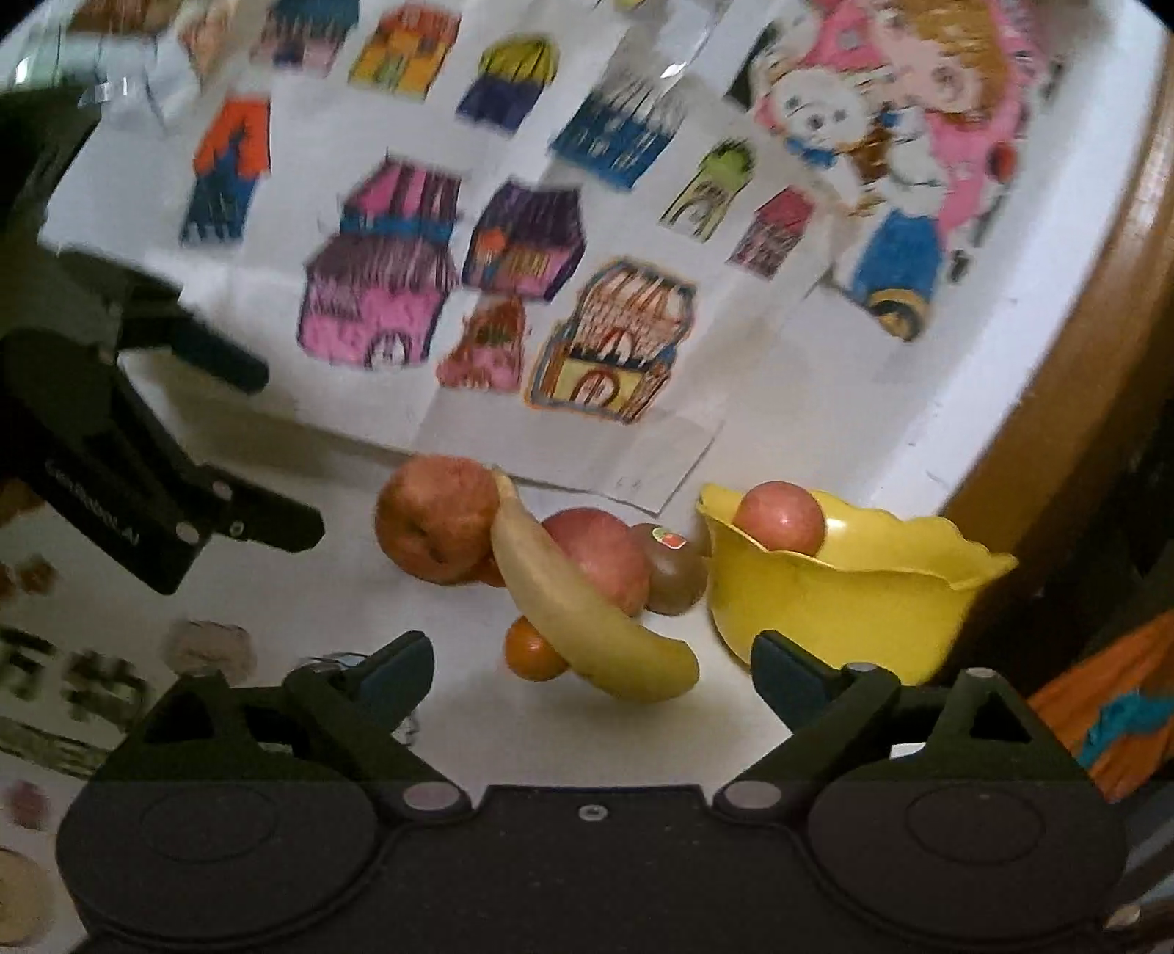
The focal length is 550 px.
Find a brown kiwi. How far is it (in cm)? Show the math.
Position in the image: (679, 564)
Edge pixels: (664, 528), (683, 612)
Size in pixels = sqrt((683 - 664)**2 + (612 - 528)**2) = 86 px
Physical size ~ 5.6 cm
Depth = focal length * physical size / size in pixels = 550 * 5.6 / 86 = 35.8 cm
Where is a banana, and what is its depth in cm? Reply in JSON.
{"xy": [621, 657], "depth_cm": 24.4}
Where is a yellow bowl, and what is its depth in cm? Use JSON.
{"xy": [890, 588], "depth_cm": 23.9}
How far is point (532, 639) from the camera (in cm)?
25.3
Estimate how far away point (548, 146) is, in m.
0.224
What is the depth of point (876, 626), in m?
0.253
